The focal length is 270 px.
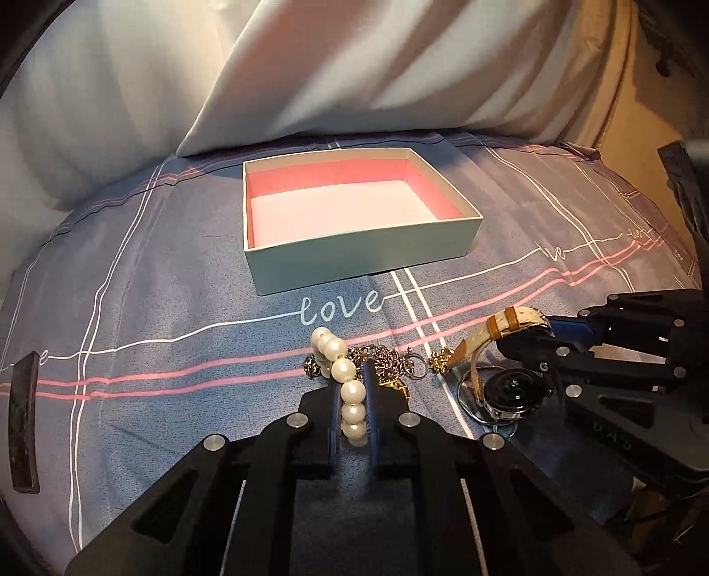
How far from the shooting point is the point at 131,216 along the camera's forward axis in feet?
0.924

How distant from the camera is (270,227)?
0.841ft

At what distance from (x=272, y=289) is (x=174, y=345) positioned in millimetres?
91

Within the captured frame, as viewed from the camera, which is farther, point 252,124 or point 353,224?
point 252,124

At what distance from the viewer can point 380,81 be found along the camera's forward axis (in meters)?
0.269

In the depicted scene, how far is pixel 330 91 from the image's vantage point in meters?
0.272

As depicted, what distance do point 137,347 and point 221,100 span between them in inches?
11.13

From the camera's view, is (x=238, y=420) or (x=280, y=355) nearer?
(x=238, y=420)

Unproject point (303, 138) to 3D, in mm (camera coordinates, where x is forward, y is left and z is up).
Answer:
(387, 83, 264)

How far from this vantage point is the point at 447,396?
0.165 metres

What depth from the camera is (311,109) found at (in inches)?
11.77

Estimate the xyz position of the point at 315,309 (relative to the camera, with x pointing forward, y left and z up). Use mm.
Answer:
(200, 29, -8)

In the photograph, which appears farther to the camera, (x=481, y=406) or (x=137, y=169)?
(x=137, y=169)

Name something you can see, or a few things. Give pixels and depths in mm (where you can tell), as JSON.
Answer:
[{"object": "pearl bracelet", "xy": [341, 368]}, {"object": "open pale green box", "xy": [354, 256], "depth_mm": 205}]

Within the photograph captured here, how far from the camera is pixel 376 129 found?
38.6 cm

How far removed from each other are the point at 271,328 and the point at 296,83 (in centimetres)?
29.4

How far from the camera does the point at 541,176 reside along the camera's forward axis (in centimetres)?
38.4

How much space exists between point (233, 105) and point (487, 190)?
0.356 m
